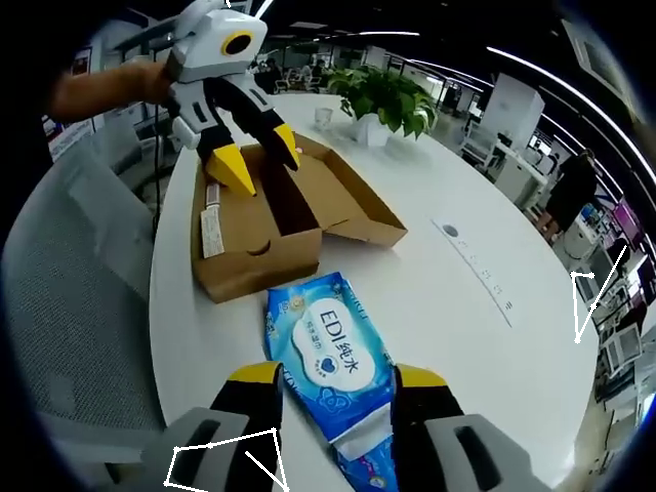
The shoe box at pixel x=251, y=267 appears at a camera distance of 9.3 inches.
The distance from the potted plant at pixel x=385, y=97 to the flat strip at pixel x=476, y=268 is 21.4 inches.
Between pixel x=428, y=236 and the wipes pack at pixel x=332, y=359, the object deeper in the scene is pixel x=428, y=236.
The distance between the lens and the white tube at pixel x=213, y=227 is 10.2 inches.
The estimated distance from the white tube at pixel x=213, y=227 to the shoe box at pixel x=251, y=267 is 3.5 inches.
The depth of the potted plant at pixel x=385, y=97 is 19.6 inches.
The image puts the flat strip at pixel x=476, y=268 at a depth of 15.1 inches.
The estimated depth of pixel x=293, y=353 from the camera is 8.5 inches.
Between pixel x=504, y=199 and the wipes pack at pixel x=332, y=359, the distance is 37.0 inches.
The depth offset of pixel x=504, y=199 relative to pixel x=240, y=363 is 18.4 inches.
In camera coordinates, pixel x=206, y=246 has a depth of 9.3 inches.
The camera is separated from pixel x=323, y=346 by 8.7 inches.
